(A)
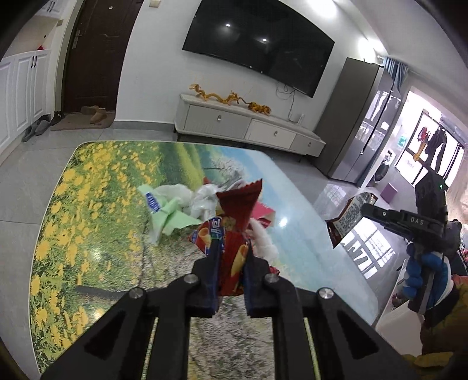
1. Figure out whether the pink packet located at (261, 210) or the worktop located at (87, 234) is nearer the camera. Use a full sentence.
Checking the worktop located at (87, 234) against the pink packet located at (261, 210), the one with less depth is the worktop.
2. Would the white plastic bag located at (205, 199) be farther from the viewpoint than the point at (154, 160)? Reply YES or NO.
NO
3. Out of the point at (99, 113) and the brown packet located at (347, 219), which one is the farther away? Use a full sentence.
Of the pair the point at (99, 113) and the brown packet located at (347, 219), the one farther out is the point at (99, 113).
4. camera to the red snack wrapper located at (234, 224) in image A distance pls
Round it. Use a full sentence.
The red snack wrapper located at (234, 224) in image A lies at roughly 11 cm from the camera.
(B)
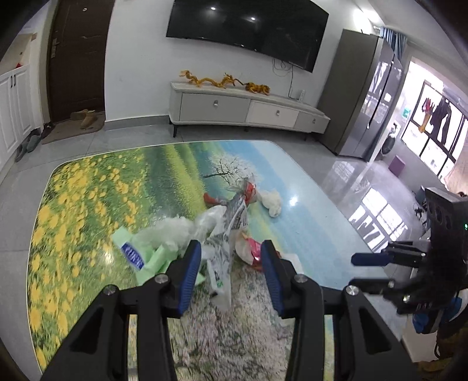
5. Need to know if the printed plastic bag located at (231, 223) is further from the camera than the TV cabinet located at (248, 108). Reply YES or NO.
NO
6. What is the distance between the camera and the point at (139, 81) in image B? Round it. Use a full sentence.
In camera coordinates, the point at (139, 81) in image B has a depth of 112 cm.
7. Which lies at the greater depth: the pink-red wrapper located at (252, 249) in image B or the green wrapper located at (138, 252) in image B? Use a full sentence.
Comparing how far the pink-red wrapper located at (252, 249) in image B and the green wrapper located at (138, 252) in image B are from the camera, the farther is the pink-red wrapper.
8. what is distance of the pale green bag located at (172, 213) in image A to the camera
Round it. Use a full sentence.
The z-distance from the camera to the pale green bag located at (172, 213) in image A is 25 cm.
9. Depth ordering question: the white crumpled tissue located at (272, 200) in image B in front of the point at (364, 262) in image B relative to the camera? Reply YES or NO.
NO
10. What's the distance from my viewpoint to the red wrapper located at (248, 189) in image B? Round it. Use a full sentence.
Seen from the camera, the red wrapper located at (248, 189) in image B lies at a depth of 28 cm.
